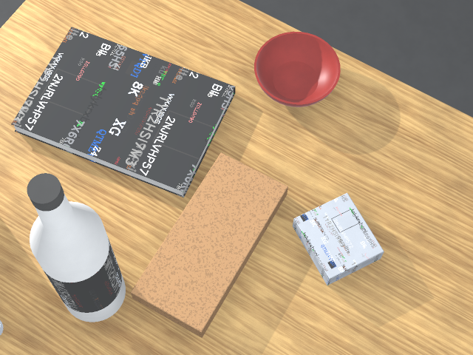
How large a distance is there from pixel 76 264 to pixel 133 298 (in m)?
0.192

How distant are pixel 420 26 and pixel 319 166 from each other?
3.616ft

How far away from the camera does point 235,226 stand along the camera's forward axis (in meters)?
1.011

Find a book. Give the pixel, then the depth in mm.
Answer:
[126,111], 1089 mm

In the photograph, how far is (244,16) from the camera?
118.1 centimetres

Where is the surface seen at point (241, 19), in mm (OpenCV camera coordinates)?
(7, -227, 1179)

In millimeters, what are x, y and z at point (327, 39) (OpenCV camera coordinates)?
(225, -343, 2038)

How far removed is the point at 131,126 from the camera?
107.9cm

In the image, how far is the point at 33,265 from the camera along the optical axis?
40.01 inches

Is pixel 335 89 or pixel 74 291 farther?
pixel 335 89

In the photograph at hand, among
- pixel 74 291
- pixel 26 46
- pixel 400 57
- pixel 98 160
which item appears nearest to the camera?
pixel 74 291

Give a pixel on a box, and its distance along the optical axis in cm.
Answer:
(210, 244), 100.1 cm

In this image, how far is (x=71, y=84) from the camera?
110.6 cm

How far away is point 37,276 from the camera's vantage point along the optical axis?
3.313ft

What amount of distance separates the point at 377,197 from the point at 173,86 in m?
0.310

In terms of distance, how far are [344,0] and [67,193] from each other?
1.237 metres

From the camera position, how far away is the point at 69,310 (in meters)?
0.976

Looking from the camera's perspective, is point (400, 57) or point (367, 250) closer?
point (367, 250)

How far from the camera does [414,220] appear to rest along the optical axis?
41.16 inches
